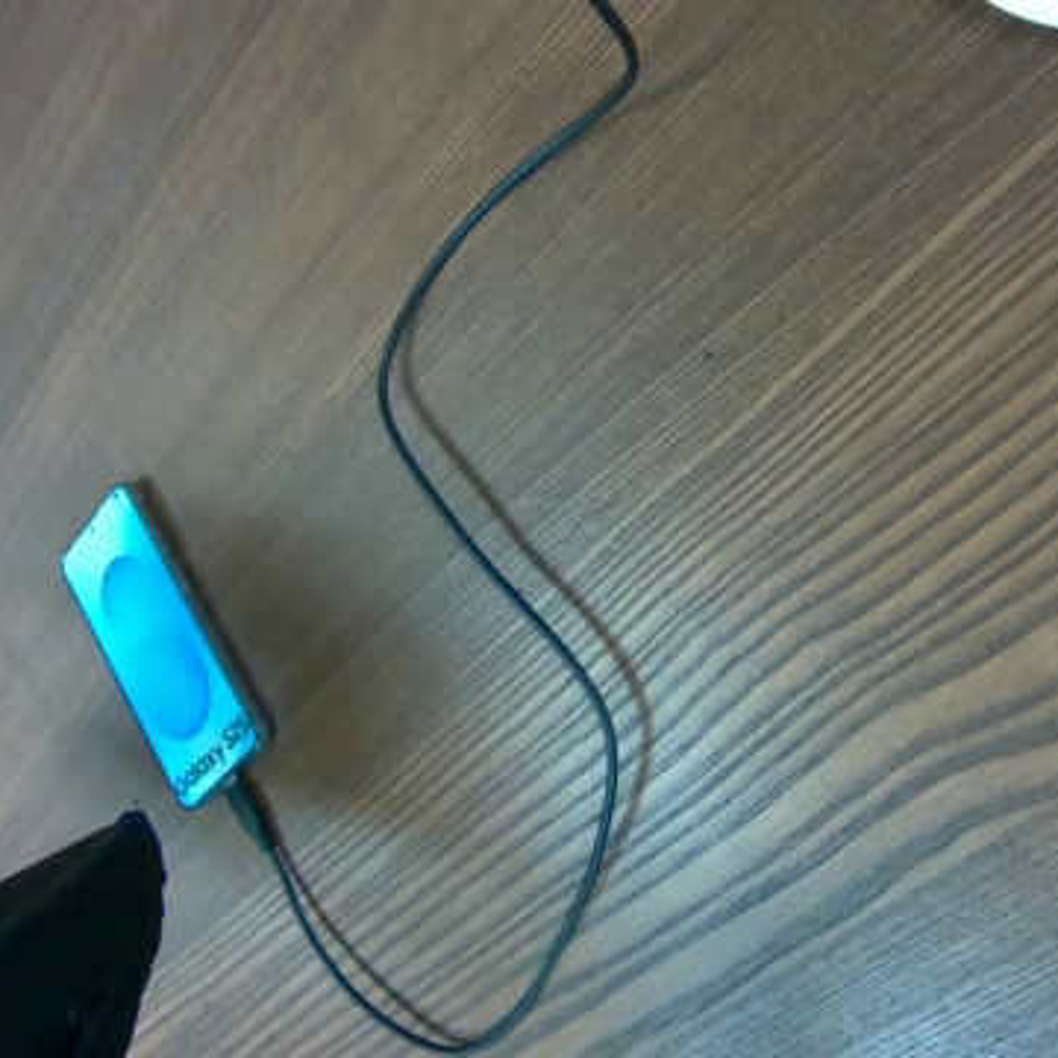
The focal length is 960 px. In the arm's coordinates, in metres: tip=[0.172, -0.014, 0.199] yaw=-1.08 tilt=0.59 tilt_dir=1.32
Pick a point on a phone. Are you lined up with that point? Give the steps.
Phone: at (163, 648)
Going straight down, the gripper lands at: (938, 615)
Offset right in the image ≈ -0.339 m
Offset up in the image ≈ -0.039 m
Image right, in the arm's axes = (cos(yaw), sin(yaw)) = (cos(-1.08), sin(-1.08)) = (0.471, -0.882)
Image up, in the arm's axes = (-sin(yaw), cos(yaw)) = (0.882, 0.471)
Move = offset right * image right + offset up * image up = -0.339 * (0.471, -0.882) + (-0.039) * (0.882, 0.471) = (-0.194, 0.281) m
New position = tip + move = (0.172, -0.014) + (-0.194, 0.281) = (-0.022, 0.267) m
Length of the move = sqrt((-0.194)^2 + 0.281^2) = 0.341 m
Lined up (within 0.02 m)? 0.341 >= 0.02, so no
